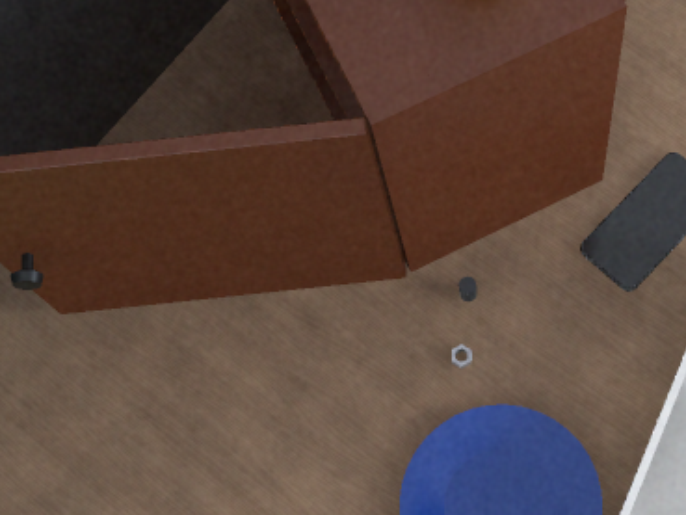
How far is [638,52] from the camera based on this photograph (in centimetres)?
134.2

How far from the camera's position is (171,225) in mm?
1121

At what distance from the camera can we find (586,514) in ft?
3.871

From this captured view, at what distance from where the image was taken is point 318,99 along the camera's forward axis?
1.373m

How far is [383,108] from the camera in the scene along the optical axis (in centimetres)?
97.5

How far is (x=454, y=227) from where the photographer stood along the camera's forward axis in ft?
4.059

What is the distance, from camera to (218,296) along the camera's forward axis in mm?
1307

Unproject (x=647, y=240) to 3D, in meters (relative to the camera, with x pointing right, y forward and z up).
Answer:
(0.303, 1.264, 0.017)

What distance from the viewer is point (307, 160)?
101.1 cm

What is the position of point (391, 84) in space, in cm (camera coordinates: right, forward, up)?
(3.7, 98.1, 13.1)

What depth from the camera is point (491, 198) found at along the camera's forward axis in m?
1.210

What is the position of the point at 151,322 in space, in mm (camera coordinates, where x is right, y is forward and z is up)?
(-189, 1315, -65)
